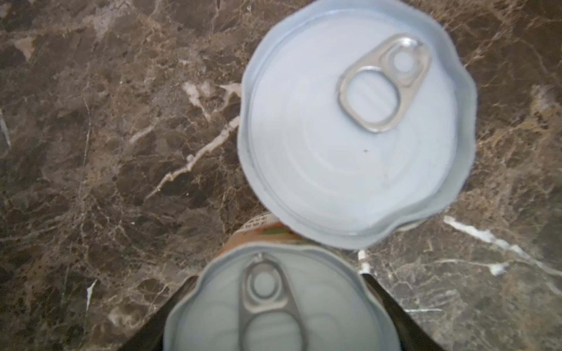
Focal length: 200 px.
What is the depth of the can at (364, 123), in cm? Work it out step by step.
True size ≈ 7.3 cm
Endpoints: (240, 120), (474, 127)
Size in the image = √((474 - 240)² + (127 - 120)²) = 234 px
Depth = focal length · true size / size in the image = 200 · 7.3 / 234 = 6.2 cm
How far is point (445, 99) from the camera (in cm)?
6.2
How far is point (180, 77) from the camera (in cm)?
12.7
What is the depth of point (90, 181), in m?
0.127
